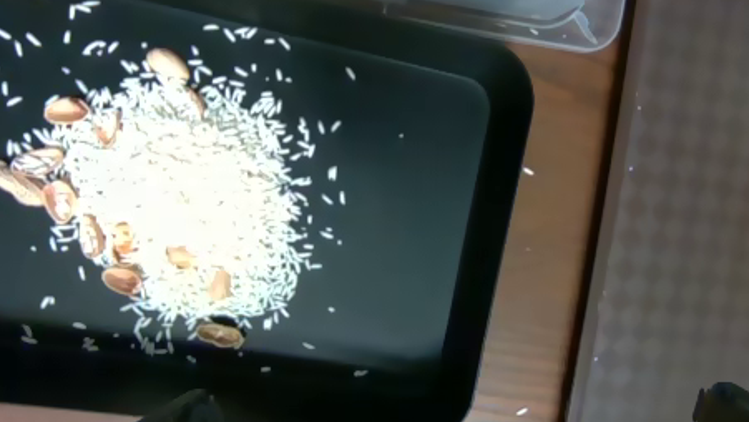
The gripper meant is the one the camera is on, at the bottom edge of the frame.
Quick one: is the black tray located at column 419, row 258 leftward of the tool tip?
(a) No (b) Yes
(b) Yes
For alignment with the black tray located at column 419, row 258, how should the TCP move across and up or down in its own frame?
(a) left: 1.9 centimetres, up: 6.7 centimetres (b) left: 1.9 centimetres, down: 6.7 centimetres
(b) left: 1.9 centimetres, down: 6.7 centimetres
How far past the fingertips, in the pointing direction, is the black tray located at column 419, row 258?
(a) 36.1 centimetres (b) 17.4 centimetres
(b) 17.4 centimetres
